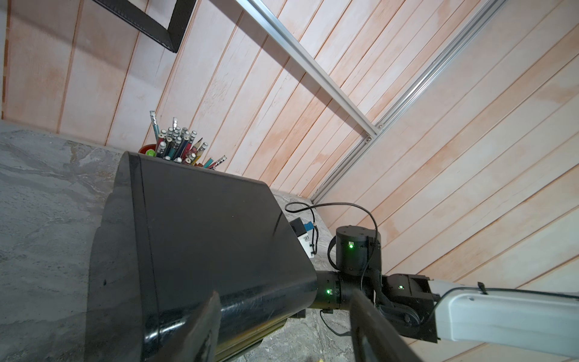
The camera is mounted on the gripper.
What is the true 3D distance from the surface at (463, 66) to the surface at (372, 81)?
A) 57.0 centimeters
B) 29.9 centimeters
B
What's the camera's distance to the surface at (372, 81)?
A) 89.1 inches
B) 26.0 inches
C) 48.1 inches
B
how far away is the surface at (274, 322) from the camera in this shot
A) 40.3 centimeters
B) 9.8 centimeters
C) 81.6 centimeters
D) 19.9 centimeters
D
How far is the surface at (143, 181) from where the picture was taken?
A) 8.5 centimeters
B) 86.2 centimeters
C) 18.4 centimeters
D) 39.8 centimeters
C
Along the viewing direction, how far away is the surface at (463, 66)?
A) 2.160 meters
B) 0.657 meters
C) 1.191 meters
B
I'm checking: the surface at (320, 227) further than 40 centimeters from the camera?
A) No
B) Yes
B
